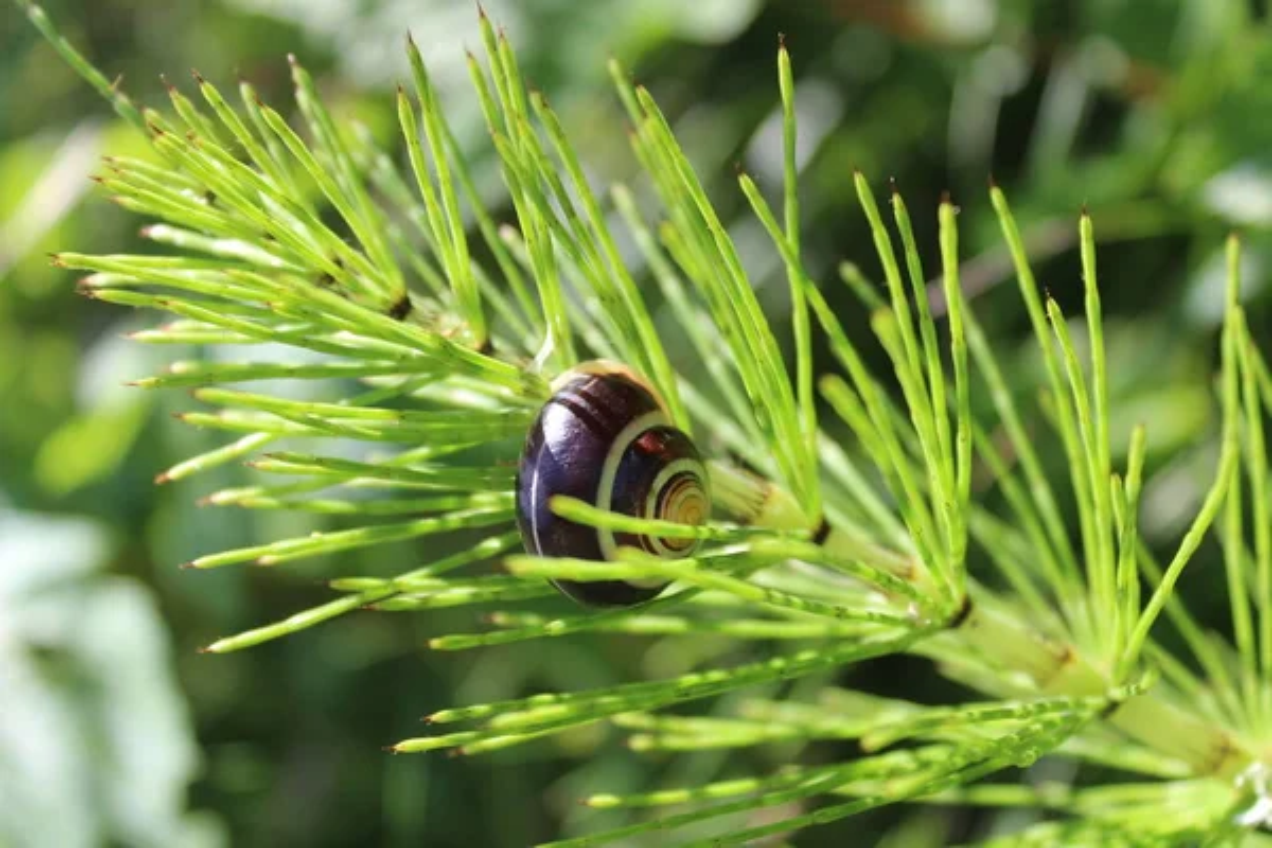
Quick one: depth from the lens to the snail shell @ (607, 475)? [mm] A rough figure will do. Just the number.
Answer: 167
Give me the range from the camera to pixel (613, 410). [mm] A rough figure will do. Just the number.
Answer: 170
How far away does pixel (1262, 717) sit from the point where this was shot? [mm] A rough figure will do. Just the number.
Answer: 210
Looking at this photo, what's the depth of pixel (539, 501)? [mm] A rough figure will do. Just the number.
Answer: 167
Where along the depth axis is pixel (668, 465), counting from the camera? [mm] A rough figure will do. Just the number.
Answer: 169
